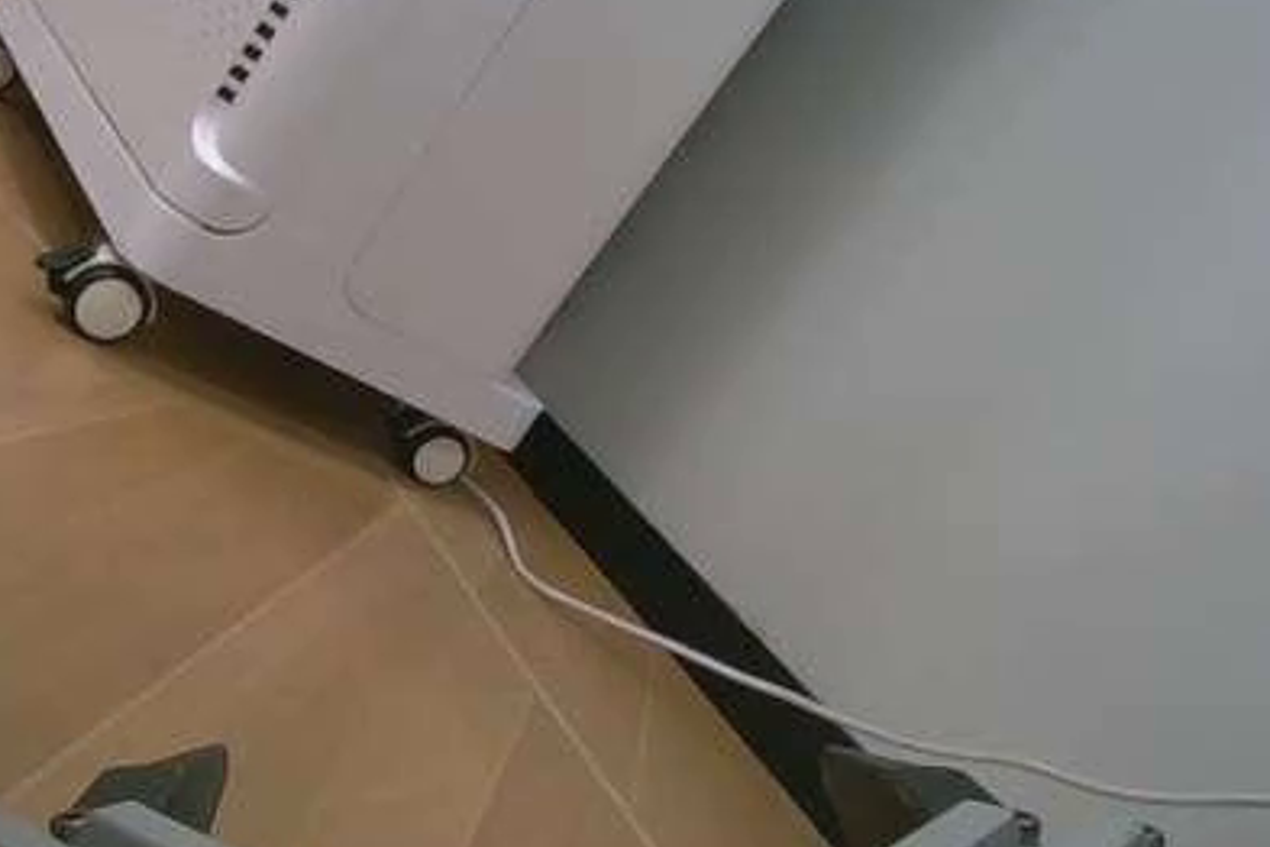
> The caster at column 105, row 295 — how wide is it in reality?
1.9 in
